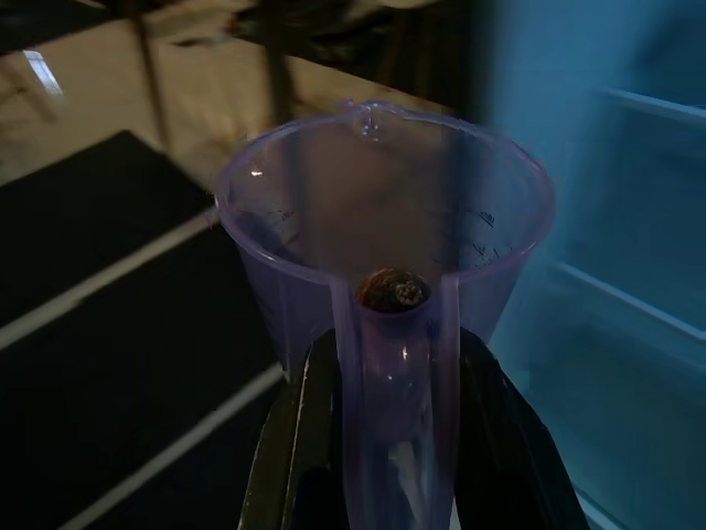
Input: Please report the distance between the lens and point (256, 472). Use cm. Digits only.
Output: 6.7
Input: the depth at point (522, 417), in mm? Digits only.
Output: 73
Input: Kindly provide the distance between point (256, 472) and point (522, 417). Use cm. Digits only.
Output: 4.3
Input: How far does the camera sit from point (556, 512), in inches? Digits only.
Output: 2.4
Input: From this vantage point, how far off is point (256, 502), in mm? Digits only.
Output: 63
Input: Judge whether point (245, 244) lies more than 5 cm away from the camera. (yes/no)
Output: Yes.
